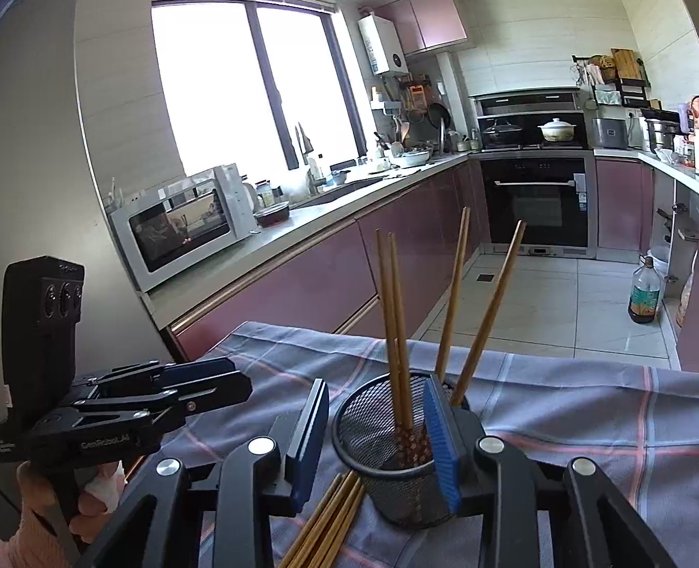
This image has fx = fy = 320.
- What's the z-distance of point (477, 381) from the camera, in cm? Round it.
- Roughly 30 cm.
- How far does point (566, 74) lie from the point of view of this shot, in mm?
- Roughly 1635 mm.
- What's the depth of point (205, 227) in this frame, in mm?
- Roughly 856 mm.
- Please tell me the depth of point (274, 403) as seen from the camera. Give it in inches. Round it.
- Roughly 14 in.
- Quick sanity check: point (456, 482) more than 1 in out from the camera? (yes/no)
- Yes.
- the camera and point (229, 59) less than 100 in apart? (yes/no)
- Yes.
